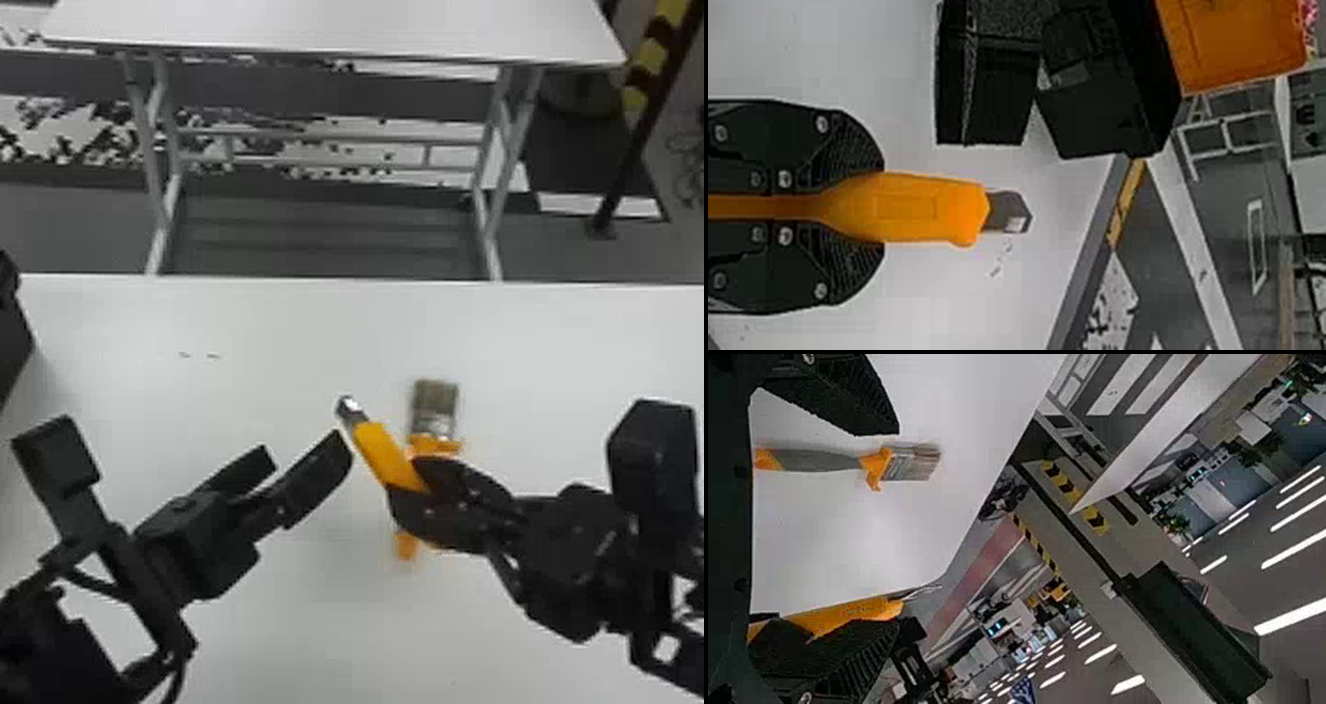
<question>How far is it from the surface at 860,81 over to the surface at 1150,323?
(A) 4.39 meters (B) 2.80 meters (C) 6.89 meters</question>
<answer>B</answer>
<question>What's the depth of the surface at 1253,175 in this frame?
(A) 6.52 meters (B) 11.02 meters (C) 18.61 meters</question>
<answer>A</answer>
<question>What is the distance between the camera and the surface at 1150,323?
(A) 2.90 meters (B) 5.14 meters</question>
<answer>A</answer>
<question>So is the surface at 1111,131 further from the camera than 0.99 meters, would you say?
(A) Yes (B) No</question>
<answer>B</answer>
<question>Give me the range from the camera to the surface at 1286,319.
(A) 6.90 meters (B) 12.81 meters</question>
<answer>A</answer>
